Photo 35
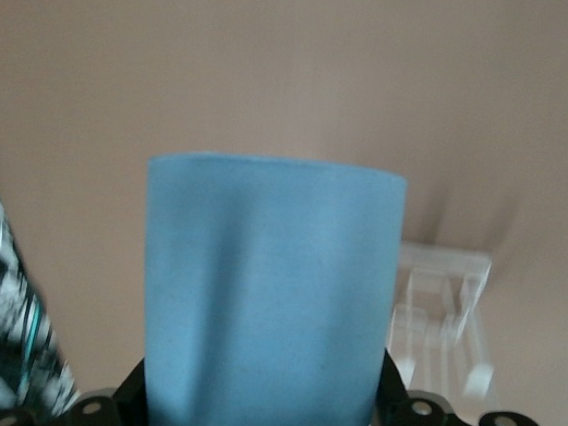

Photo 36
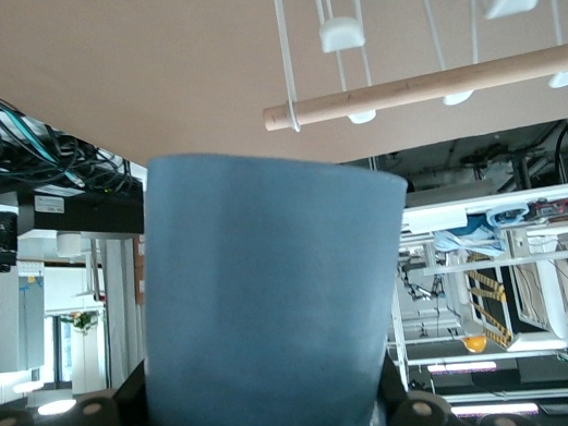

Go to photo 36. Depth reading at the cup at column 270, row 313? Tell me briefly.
Measured from the camera, the cup at column 270, row 313 is 105mm away.

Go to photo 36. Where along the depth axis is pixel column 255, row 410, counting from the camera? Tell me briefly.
Relative to the camera, pixel column 255, row 410 sits at a depth of 108mm.

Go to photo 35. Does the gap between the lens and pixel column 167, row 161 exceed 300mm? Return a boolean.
False

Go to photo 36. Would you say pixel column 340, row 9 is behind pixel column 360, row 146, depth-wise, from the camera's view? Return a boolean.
False

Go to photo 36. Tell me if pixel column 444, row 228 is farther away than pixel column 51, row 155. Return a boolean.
True

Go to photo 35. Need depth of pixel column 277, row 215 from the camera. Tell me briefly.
Pixel column 277, row 215 is at a depth of 104mm.

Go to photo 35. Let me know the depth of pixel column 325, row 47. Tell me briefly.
In camera coordinates, pixel column 325, row 47 has a depth of 382mm.

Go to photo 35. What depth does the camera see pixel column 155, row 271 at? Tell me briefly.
From the lens, pixel column 155, row 271 is about 118mm away.

